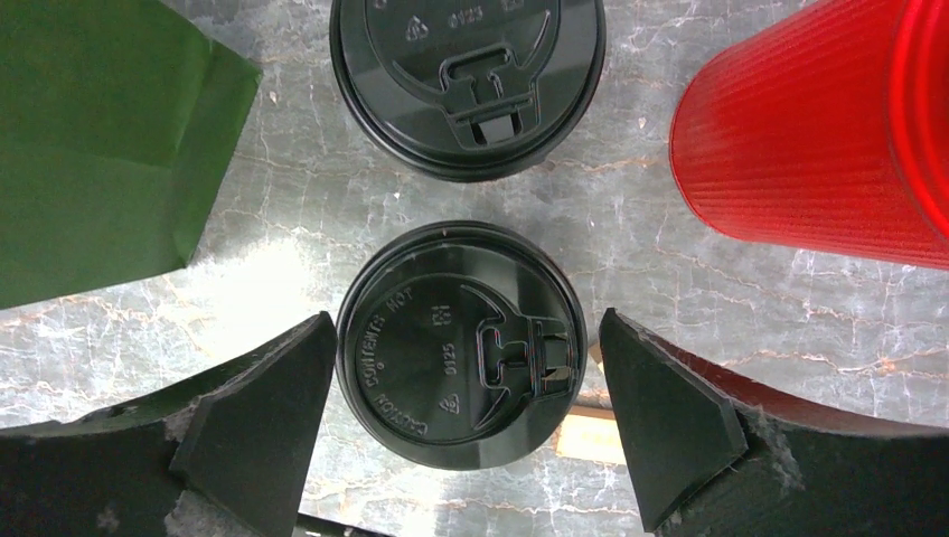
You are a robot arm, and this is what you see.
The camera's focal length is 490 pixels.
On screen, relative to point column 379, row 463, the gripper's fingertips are higher.
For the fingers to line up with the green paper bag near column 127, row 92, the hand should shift 11.4 centimeters to the left.
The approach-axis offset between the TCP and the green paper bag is 6.6 centimeters.
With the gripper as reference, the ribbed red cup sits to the right.
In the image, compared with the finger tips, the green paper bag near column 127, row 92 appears higher.
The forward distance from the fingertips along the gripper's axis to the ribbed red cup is 4.6 centimeters.
